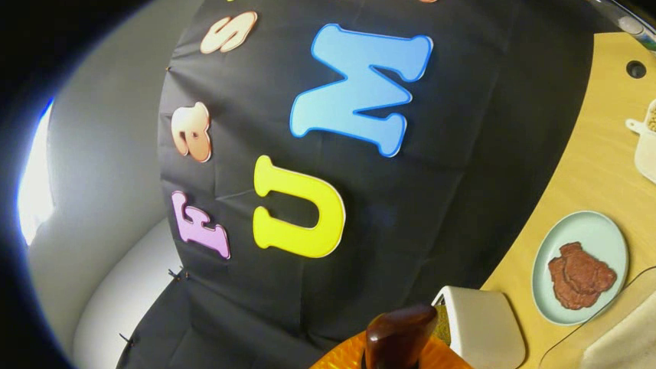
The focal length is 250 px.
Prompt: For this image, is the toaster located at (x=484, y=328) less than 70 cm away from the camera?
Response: yes

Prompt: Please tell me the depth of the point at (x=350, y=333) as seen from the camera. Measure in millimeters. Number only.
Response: 737

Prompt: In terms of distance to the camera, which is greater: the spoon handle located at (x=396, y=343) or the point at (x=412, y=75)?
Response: point at (x=412, y=75)

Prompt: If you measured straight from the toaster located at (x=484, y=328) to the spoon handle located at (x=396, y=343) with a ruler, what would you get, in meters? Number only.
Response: 0.385

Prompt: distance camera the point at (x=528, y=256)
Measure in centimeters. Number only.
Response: 36.8

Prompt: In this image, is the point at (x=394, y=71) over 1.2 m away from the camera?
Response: no

